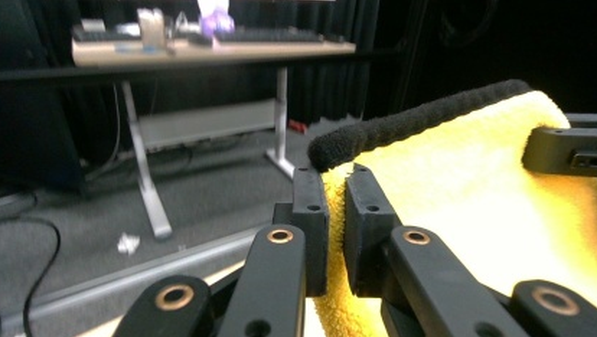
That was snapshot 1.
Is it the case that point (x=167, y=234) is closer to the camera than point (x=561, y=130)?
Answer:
no
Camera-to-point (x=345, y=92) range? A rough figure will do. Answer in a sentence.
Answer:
From the viewpoint of this photo, point (x=345, y=92) is 8ft away.
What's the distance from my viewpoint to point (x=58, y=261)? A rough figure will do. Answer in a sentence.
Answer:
Point (x=58, y=261) sits 4ft from the camera.
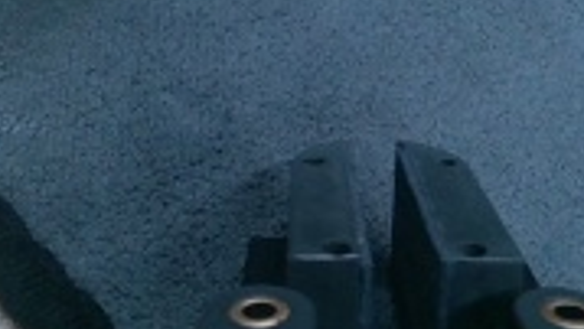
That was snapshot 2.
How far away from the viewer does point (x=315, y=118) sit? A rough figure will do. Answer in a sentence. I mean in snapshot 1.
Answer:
Point (x=315, y=118) is at a depth of 8ft.
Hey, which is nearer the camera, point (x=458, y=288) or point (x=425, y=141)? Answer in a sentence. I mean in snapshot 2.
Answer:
Of point (x=458, y=288) and point (x=425, y=141), the one in front from the camera's view is point (x=458, y=288).
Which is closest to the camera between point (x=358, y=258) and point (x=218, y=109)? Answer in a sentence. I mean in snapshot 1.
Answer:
In the depth comparison of point (x=358, y=258) and point (x=218, y=109), the closer one is point (x=358, y=258).
